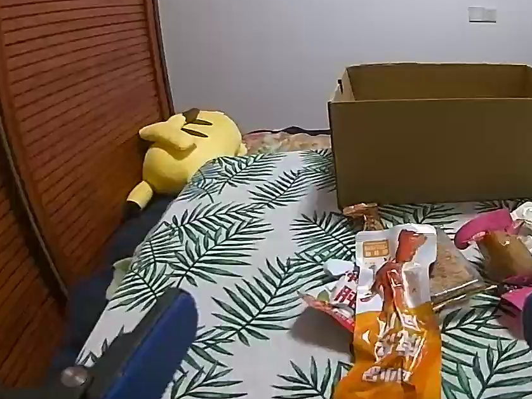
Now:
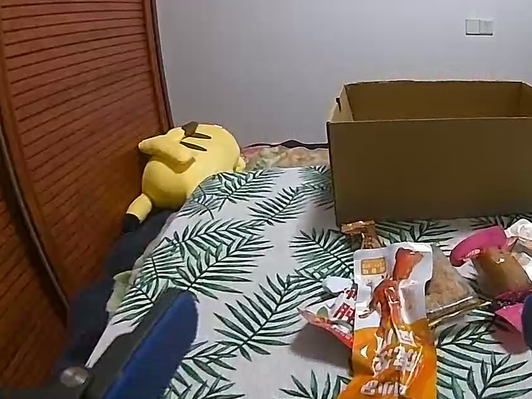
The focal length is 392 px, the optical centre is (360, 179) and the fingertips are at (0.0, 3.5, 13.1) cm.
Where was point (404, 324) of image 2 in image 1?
[407, 308]
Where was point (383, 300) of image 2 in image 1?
[386, 283]
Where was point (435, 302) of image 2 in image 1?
[439, 286]
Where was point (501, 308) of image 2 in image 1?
[508, 292]
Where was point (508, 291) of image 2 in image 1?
[514, 275]
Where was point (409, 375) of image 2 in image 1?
[413, 361]
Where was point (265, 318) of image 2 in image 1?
[264, 302]
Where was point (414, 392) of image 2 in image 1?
[418, 378]
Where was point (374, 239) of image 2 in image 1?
[376, 221]
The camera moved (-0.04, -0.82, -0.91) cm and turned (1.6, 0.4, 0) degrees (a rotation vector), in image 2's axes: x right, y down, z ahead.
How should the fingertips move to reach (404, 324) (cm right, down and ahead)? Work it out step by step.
Match in image 1: (407, 308)
Lens distortion: small
With the camera's turn undone = (407, 308) rotated by (-1.6, -0.4, 0) degrees = (405, 320)
Parallax in y = 320 − 324 = -4 px, too small to triangulate
Estimated depth ≈ 26.6 cm
Right of the camera ≈ 3.1 cm
Down from the camera ≈ 10.4 cm
From the fingertips = (right, down, depth) − fingertips = (3.1, 10.4, 26.6) − (0.0, 3.5, 13.1) = (3.1, 6.9, 13.5) cm
Between the fingers? no
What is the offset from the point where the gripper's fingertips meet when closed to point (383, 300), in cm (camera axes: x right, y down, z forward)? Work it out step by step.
Match in image 1: (386, 283)
Lens distortion: small
With the camera's turn undone = (386, 283) rotated by (-1.6, -0.4, 0) degrees = (383, 295)
Parallax in y = 295 − 300 = -5 px, too small to triangulate
Estimated depth ≈ 29.7 cm
Right of the camera ≈ 1.8 cm
Down from the camera ≈ 9.5 cm
From the fingertips = (right, down, depth) − fingertips = (1.8, 9.5, 29.7) − (0.0, 3.5, 13.1) = (1.8, 6.0, 16.6) cm
Between the fingers? no
